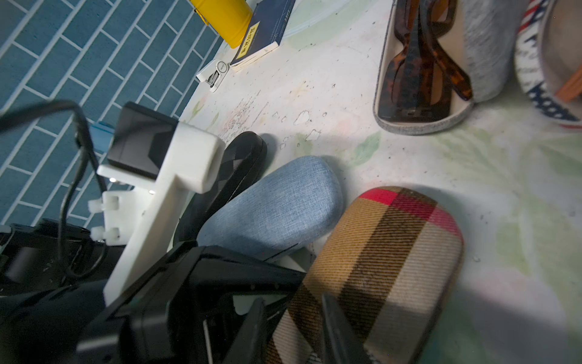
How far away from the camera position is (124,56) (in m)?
0.529

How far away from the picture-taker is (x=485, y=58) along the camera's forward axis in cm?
8.8

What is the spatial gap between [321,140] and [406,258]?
0.140m

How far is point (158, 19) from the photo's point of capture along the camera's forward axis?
0.563m

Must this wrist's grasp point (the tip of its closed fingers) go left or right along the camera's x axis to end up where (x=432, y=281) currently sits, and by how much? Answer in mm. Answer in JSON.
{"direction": "right", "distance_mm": 59}

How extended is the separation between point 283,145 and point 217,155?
0.456 feet

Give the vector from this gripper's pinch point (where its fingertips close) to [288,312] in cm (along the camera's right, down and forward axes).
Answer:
(-0.3, 0.7, 0.7)

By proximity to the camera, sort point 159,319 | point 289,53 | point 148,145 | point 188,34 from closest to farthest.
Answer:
point 159,319, point 148,145, point 289,53, point 188,34

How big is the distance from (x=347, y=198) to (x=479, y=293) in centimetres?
9.0

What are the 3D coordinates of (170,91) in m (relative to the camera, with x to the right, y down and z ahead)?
(-0.369, -0.273, 0.614)

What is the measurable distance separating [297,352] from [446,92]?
16.1 cm

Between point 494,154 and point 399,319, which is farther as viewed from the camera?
point 494,154

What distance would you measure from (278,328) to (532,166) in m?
0.153

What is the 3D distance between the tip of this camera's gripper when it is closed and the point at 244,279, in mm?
30

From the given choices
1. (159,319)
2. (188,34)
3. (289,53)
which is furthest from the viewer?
(188,34)

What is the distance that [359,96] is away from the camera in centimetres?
20.0

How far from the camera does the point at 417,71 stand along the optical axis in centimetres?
14.1

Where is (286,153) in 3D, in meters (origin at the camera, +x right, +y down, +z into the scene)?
(-0.008, -0.036, 0.233)

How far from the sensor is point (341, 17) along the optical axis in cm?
27.7

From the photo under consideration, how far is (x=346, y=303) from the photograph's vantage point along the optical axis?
91mm

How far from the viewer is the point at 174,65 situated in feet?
1.997

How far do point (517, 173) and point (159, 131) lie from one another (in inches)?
7.42

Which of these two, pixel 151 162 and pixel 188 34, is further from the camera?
pixel 188 34

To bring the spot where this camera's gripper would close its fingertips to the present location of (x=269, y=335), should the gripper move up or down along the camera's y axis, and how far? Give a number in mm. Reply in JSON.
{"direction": "down", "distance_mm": 23}

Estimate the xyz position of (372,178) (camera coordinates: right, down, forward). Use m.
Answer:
(0.061, -0.007, 0.158)

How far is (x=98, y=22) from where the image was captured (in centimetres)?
48.8
